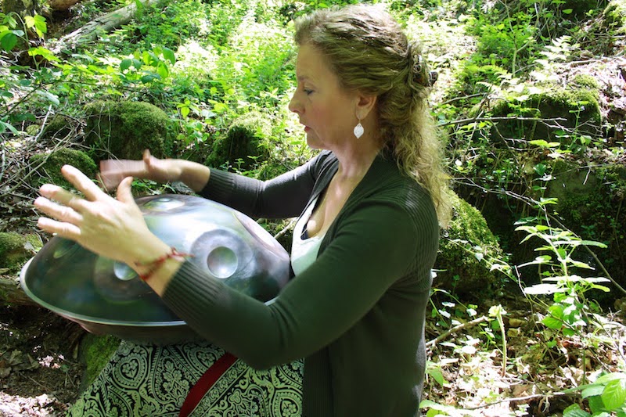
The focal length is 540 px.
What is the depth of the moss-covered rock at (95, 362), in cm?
260.0
